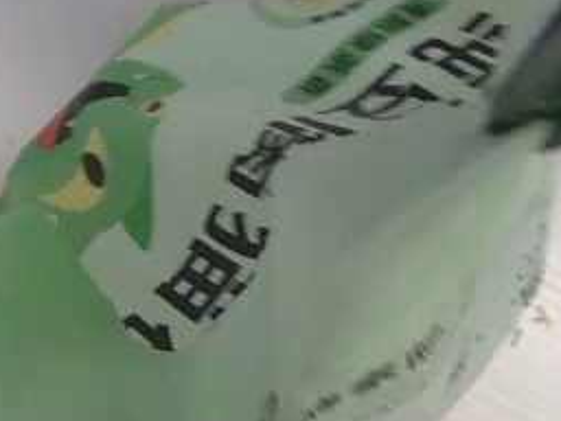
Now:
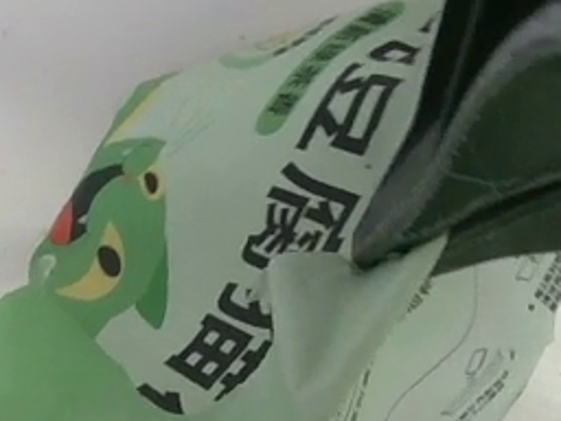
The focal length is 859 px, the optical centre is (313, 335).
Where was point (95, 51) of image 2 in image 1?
out of view
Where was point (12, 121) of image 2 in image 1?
out of view
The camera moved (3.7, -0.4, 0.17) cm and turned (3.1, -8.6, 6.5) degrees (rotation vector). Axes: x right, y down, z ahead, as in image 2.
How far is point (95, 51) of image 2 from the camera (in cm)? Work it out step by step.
In image 1: out of view, so can't triangulate
Depth ≈ 36.2 cm
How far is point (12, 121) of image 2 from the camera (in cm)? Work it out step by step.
In image 1: out of view, so can't triangulate
Depth ≈ 36.5 cm
